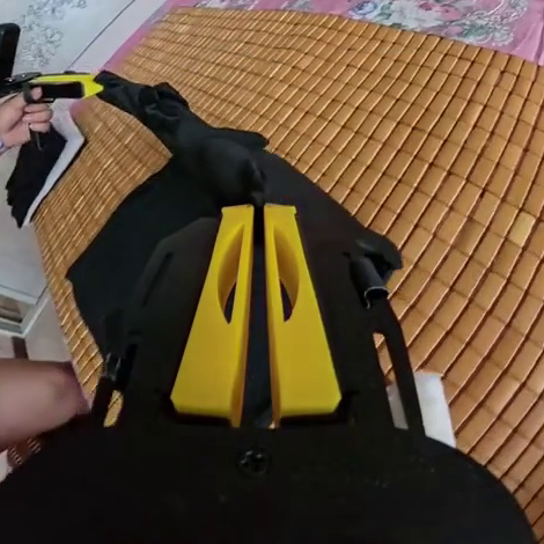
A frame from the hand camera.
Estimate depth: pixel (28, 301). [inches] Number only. 61.8
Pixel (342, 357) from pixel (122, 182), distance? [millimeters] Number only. 720
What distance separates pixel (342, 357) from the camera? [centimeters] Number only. 7.2
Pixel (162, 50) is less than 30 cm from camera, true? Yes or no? no
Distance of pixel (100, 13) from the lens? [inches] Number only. 32.4
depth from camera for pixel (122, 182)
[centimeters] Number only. 66.3
